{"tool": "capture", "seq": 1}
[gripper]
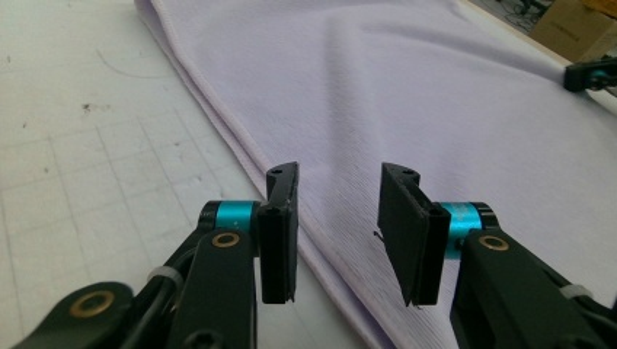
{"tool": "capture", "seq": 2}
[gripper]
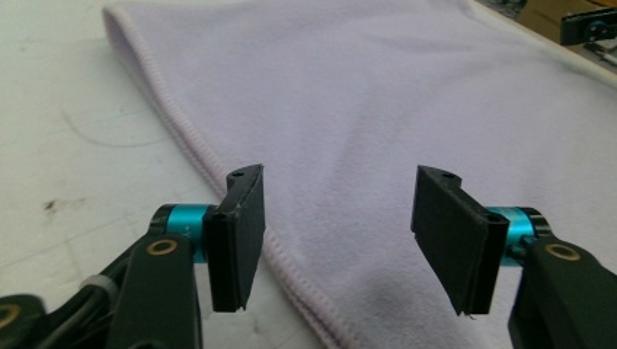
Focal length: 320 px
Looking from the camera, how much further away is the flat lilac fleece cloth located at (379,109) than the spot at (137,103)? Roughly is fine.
4 centimeters
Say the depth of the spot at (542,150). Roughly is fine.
21 centimeters
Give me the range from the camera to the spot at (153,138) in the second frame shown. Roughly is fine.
15 centimeters
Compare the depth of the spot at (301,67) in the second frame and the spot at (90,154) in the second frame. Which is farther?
the spot at (301,67) in the second frame
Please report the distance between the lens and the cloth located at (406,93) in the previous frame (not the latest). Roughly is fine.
25 centimeters
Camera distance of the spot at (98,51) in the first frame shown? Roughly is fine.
19 centimeters
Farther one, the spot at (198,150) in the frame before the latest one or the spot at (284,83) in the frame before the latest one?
the spot at (284,83) in the frame before the latest one
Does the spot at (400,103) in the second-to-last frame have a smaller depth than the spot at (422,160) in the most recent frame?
nope
